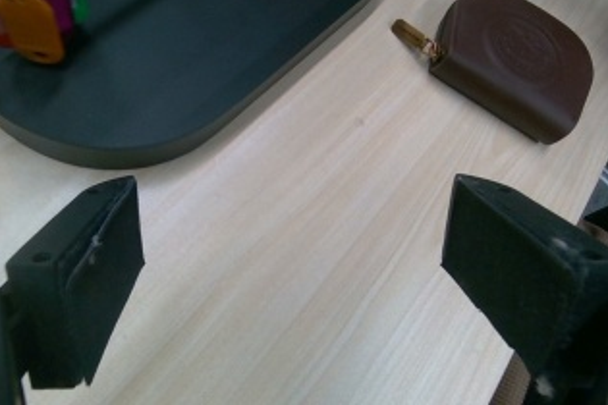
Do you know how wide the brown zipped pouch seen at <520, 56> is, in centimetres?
Roughly 10.6 centimetres.

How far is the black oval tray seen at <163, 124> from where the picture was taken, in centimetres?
Roughly 22.0 centimetres.

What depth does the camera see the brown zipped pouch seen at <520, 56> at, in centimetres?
Roughly 27.1 centimetres.

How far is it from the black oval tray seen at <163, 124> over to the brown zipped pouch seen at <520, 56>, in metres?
Roughly 0.232 metres.

